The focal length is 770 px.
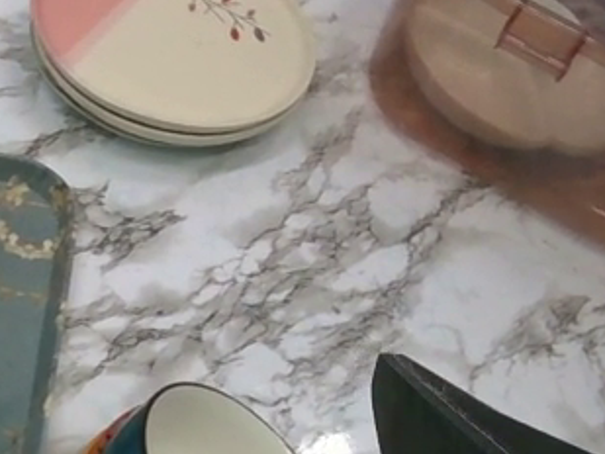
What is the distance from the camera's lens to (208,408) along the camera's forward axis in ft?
1.087

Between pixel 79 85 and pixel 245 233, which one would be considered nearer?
pixel 79 85

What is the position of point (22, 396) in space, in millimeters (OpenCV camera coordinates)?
(-154, 93, 402)

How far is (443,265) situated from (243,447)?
0.274 metres

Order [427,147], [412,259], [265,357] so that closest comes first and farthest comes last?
[265,357]
[412,259]
[427,147]

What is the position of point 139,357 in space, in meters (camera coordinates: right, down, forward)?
(-0.097, 0.078, 0.446)

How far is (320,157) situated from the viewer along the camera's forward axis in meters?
0.593

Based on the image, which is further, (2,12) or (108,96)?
(2,12)

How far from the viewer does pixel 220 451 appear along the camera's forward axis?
327 millimetres

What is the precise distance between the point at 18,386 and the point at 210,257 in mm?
155

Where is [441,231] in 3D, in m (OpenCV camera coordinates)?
(0.101, 0.004, 0.590)

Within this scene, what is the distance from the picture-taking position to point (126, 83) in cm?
50.9

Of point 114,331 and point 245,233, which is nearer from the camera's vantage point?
point 114,331

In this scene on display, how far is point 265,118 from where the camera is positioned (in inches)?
20.92

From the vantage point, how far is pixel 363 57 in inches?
26.81

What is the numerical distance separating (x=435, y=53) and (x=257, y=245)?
188 millimetres

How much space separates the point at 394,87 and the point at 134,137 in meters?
0.229

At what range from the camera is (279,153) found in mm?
582

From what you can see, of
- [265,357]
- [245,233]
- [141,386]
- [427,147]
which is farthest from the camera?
[427,147]

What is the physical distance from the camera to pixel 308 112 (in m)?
0.618

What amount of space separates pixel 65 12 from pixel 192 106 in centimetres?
11.5

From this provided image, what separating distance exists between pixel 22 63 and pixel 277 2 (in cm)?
20.3

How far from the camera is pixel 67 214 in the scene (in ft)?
1.544
